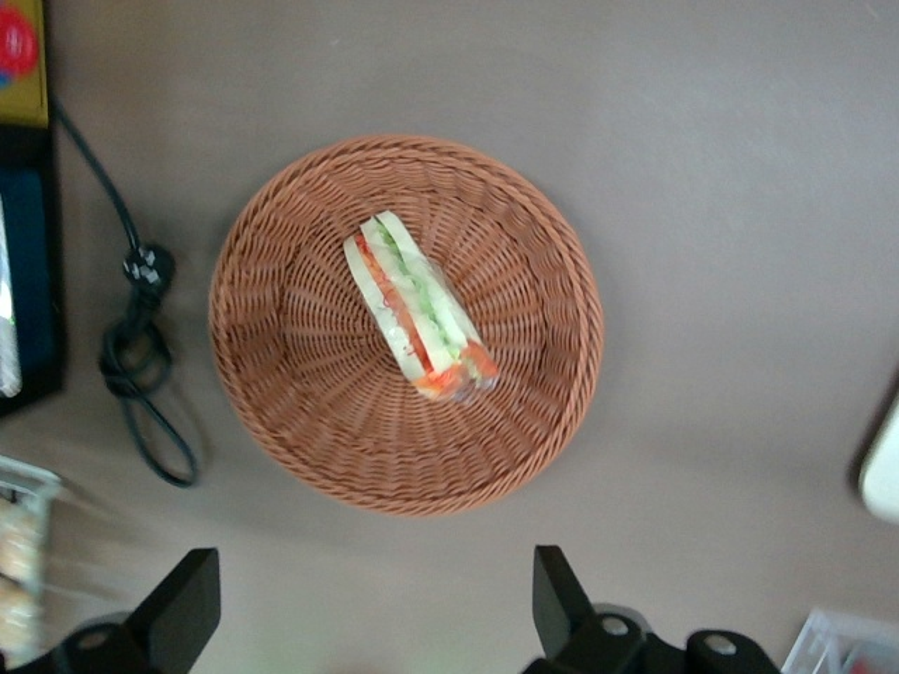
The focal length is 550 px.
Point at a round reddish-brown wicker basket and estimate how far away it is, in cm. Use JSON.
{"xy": [316, 386], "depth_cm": 46.1}
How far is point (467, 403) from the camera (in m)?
0.448
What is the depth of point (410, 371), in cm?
32.6
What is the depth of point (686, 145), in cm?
39.6
